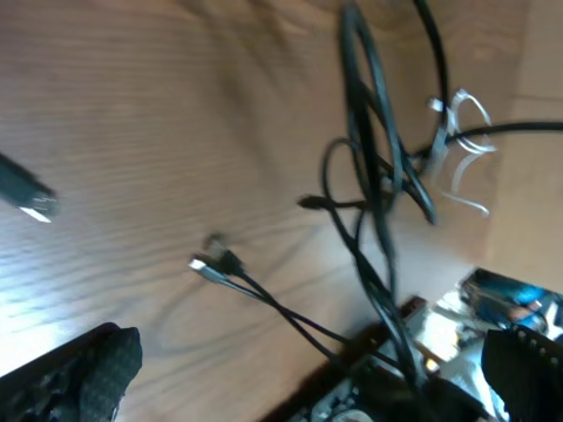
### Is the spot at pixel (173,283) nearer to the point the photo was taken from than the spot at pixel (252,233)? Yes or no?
yes

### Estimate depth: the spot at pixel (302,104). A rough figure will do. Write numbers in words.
thirty-four centimetres

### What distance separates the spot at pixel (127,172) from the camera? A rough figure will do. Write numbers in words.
twenty-five centimetres

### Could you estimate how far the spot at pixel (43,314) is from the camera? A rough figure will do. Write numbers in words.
twenty-three centimetres

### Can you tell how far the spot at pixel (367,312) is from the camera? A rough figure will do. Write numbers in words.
fifty-two centimetres

